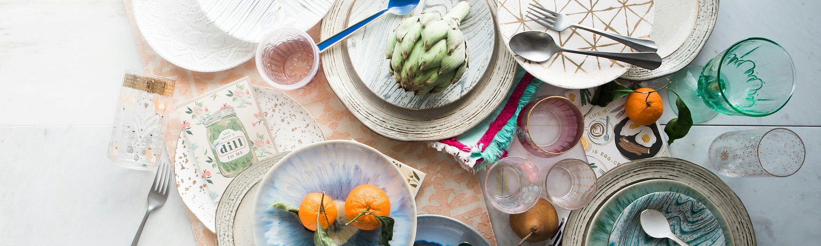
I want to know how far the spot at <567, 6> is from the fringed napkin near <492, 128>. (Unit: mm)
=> 179 mm
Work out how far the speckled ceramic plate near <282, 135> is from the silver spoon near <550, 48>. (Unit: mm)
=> They're about 349 mm apart.
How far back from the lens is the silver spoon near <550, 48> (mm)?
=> I'd estimate 592 mm.
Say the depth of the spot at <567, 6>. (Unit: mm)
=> I'd estimate 609 mm.
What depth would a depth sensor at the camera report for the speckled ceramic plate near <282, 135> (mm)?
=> Close to 621 mm.
